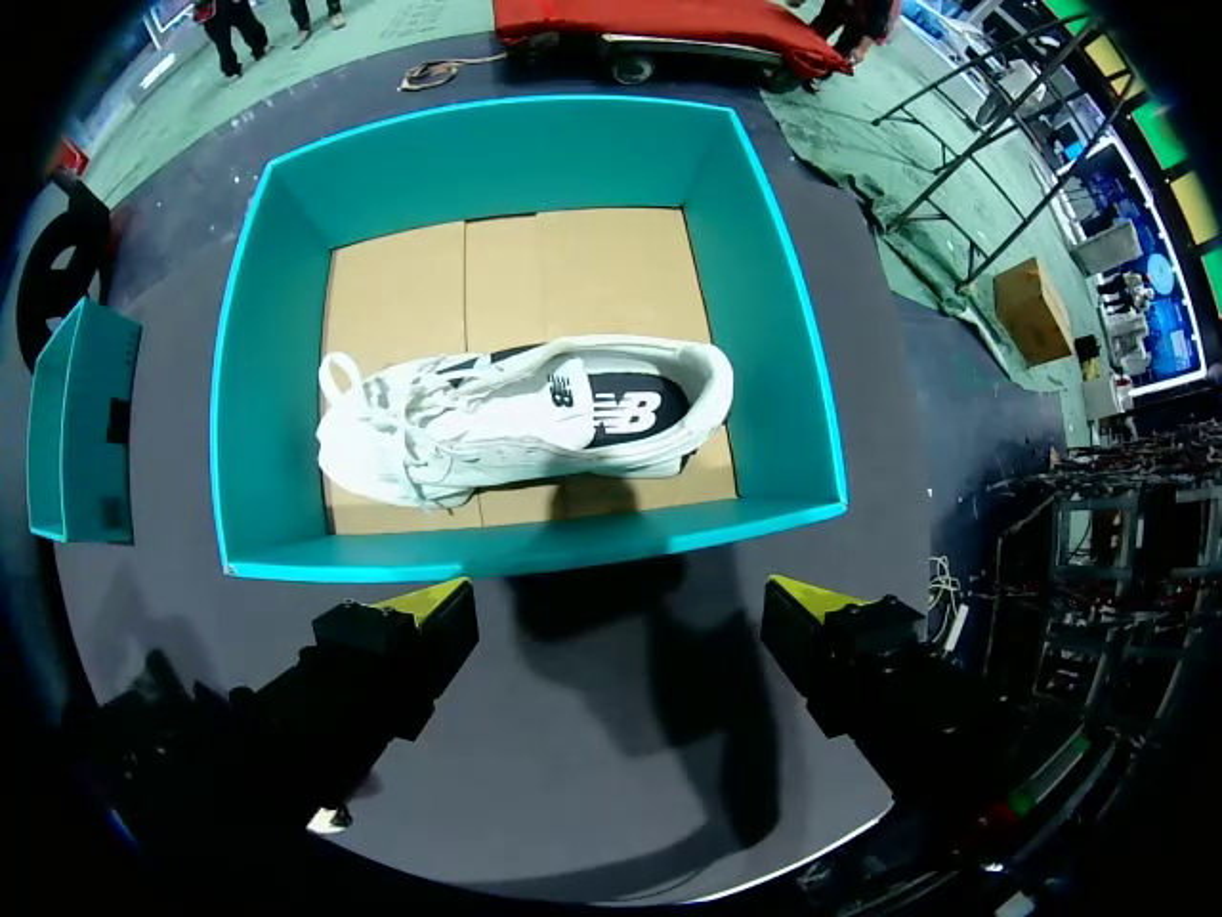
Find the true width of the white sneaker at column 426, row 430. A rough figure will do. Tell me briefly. Close to 7cm.
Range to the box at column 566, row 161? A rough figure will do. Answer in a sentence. The depth is 27cm.
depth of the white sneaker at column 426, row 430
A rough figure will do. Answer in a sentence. It's about 22cm away.
